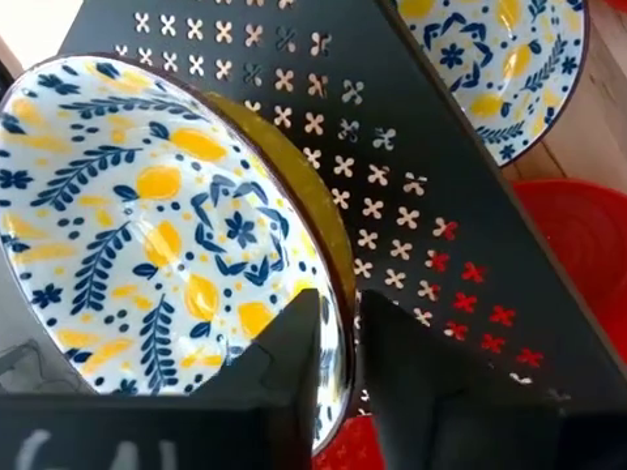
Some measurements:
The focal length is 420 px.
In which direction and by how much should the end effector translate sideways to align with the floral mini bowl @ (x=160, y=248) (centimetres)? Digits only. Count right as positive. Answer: -7
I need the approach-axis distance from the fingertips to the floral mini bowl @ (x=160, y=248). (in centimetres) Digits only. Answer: 6
